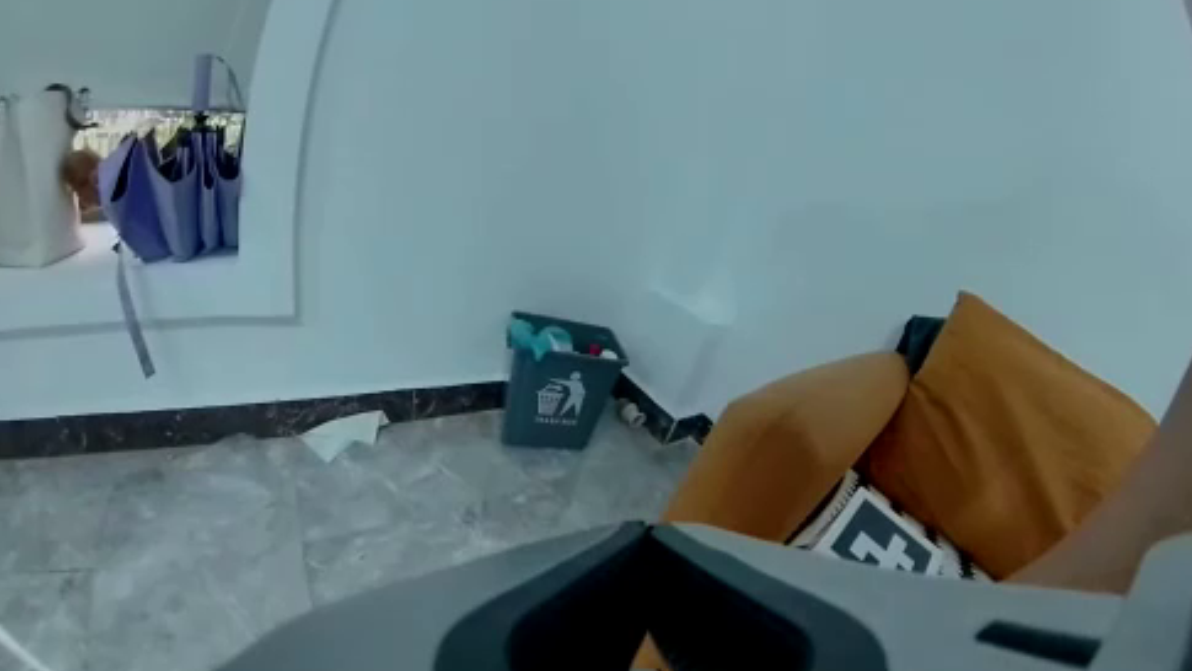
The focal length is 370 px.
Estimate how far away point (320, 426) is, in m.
0.663
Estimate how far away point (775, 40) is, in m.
0.820
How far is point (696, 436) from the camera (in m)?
1.112
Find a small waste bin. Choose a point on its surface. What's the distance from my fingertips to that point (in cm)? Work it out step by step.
Where the fingertips would meet: pixel (672, 521), depth ≈ 11.0 cm
Small waste bin: pixel (559, 394), depth ≈ 80.7 cm
Ahead = object depth - fingertip depth = 80.7 - 11.0 = 69.7 cm
Right of the fingertips ≈ -20.3 cm
Down from the fingertips ≈ 4.4 cm
Distance = sqrt(ahead^2 + right^2 + down^2) = sqrt(69.7^2 + (-20.3)^2 + 4.4^2) = 72.7 cm
